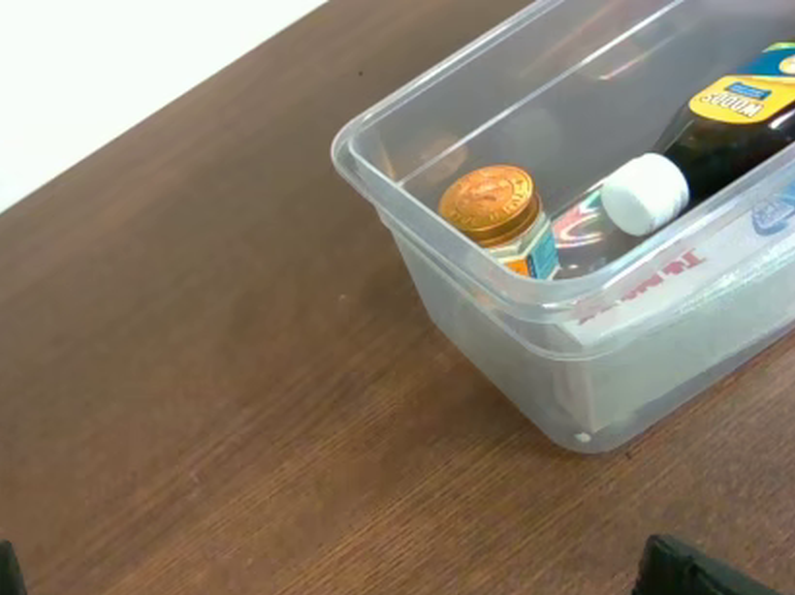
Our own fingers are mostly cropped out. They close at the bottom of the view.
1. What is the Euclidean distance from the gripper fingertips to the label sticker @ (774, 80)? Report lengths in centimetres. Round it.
My estimate: 29 centimeters.
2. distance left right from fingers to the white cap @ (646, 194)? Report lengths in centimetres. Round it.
Approximately 13 centimeters right.
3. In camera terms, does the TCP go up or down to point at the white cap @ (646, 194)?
I'd say up.
